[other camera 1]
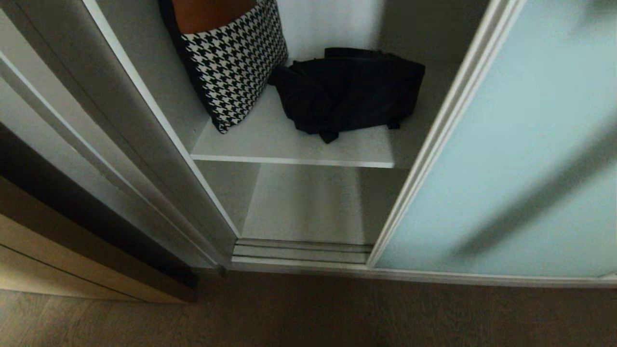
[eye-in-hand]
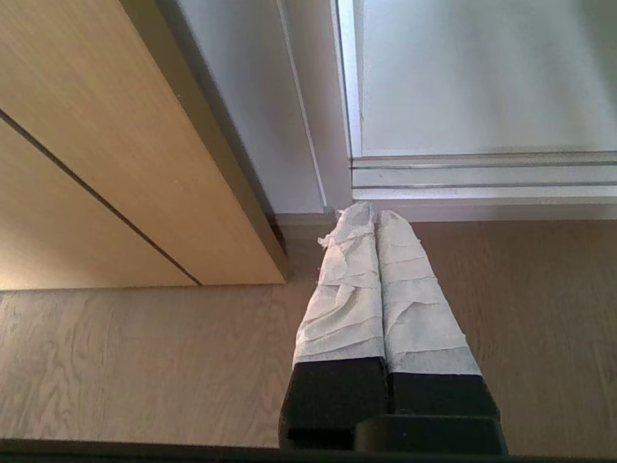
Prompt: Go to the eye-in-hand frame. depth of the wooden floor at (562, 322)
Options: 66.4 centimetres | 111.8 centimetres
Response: 66.4 centimetres

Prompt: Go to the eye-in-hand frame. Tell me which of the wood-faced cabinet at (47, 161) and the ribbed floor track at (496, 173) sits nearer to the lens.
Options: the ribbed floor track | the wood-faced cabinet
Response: the wood-faced cabinet

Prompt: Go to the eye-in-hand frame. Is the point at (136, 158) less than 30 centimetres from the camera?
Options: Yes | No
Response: No

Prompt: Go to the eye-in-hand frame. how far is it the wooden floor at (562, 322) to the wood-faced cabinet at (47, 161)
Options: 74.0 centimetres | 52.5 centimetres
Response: 74.0 centimetres

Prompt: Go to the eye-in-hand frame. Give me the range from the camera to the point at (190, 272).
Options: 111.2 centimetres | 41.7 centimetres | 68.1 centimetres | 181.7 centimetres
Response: 68.1 centimetres

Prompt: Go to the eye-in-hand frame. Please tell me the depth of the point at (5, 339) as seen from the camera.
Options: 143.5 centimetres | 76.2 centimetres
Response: 76.2 centimetres

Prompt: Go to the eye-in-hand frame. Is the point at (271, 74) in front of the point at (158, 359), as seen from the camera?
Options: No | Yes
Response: Yes

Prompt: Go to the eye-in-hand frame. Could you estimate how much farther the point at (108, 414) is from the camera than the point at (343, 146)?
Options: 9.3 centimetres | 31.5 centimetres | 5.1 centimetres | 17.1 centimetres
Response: 9.3 centimetres

